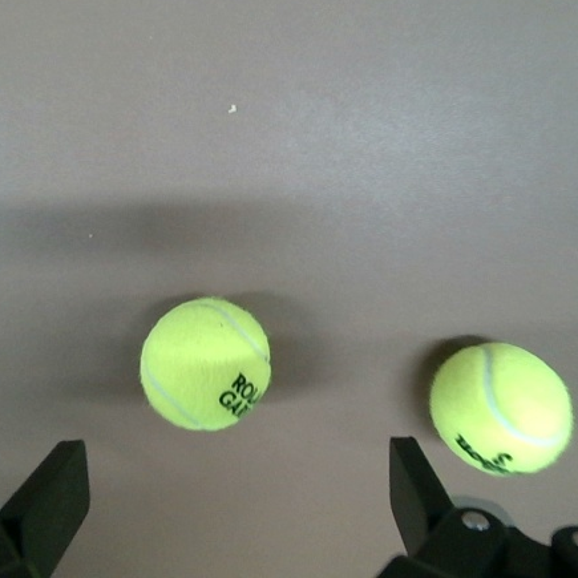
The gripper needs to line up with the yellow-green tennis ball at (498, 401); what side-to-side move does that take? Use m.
0.120 metres right.
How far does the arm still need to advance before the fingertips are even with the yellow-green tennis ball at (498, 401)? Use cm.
7.8 centimetres.
